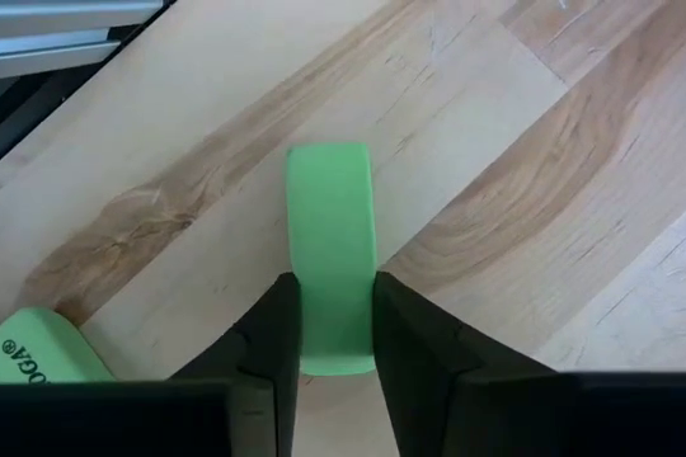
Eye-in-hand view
<question>Check whether the width of the green eraser @ (x=328, y=182) is under 3.5 centimeters. Yes or no?</question>
<answer>yes</answer>
<question>Let me know the length of the green eraser @ (x=328, y=182). Report lengths in centimetres.</question>
<answer>5.6 centimeters</answer>
<question>Guess how far the green eraser @ (x=328, y=182) is from the lens. Report lengths in centimetres.</question>
<answer>10.0 centimeters</answer>
